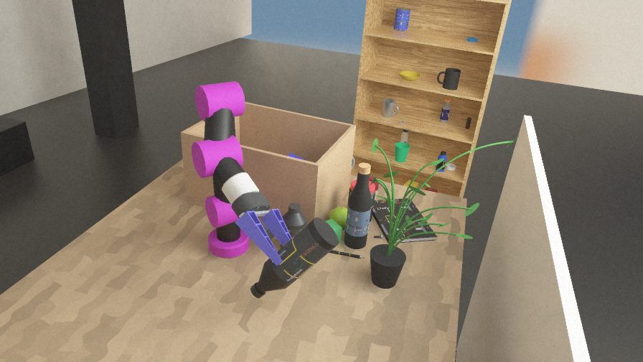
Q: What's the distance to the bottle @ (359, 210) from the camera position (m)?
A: Roughly 1.19 m.
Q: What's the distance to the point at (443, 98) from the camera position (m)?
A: Roughly 2.67 m.
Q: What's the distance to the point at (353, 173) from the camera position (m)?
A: Roughly 2.87 m.
